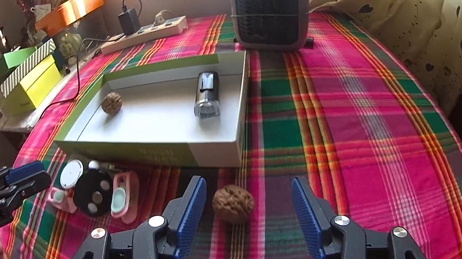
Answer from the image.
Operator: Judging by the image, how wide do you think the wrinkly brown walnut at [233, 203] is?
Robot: 1.1 in.
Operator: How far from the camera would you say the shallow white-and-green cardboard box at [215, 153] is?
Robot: 6.3 in.
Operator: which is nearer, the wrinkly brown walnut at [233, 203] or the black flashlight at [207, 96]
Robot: The wrinkly brown walnut.
